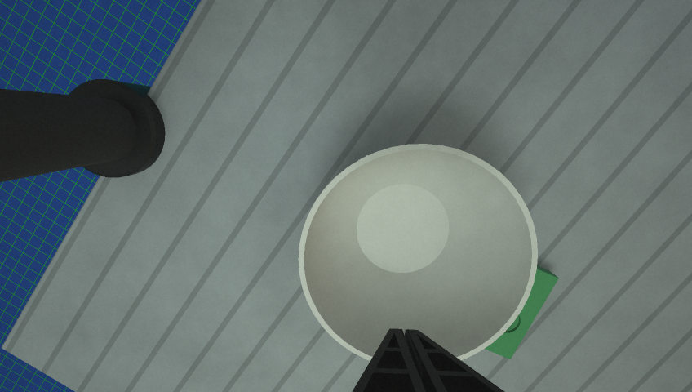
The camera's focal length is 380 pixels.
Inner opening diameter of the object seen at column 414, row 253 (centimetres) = 16.9 cm
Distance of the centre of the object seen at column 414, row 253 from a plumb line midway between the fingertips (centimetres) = 3.5 cm
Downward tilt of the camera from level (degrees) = 78°
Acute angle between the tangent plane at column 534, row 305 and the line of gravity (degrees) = 90°
